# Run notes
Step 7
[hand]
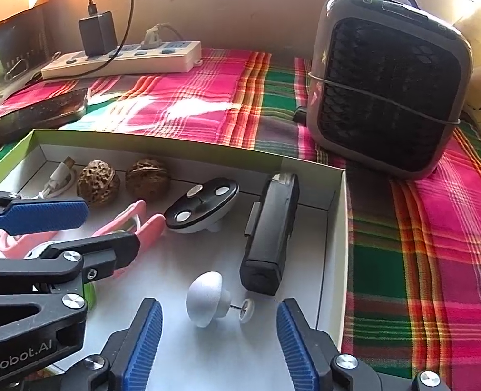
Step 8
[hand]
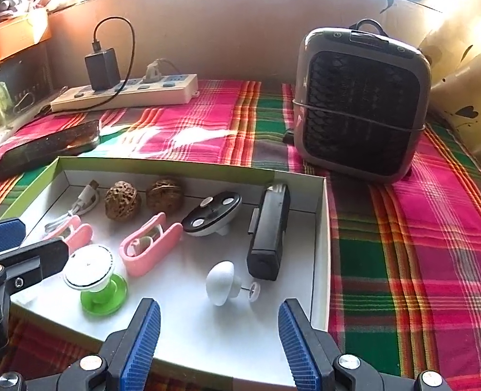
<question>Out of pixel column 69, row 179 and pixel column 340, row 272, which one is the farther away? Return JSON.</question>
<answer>{"answer": "pixel column 69, row 179"}</answer>
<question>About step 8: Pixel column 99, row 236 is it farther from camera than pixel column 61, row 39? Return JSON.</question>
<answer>{"answer": false}</answer>
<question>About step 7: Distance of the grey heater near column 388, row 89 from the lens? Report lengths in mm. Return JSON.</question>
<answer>{"answer_mm": 173}</answer>
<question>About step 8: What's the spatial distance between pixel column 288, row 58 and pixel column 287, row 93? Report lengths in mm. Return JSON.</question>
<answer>{"answer_mm": 93}</answer>
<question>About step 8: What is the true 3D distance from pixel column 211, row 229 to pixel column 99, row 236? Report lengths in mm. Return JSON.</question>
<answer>{"answer_mm": 93}</answer>
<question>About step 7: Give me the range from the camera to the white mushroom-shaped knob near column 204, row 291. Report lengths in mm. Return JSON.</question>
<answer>{"answer_mm": 119}</answer>
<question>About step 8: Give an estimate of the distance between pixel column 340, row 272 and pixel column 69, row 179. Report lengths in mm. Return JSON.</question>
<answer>{"answer_mm": 253}</answer>
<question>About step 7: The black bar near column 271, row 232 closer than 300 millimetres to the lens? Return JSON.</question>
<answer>{"answer": true}</answer>
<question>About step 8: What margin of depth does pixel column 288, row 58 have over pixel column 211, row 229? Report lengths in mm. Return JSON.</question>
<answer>{"answer_mm": 290}</answer>
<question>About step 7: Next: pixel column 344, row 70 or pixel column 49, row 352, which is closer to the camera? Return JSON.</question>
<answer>{"answer": "pixel column 49, row 352"}</answer>
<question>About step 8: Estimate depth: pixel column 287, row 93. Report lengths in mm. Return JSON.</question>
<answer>{"answer_mm": 443}</answer>
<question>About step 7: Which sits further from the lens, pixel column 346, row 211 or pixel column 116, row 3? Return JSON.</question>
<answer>{"answer": "pixel column 116, row 3"}</answer>
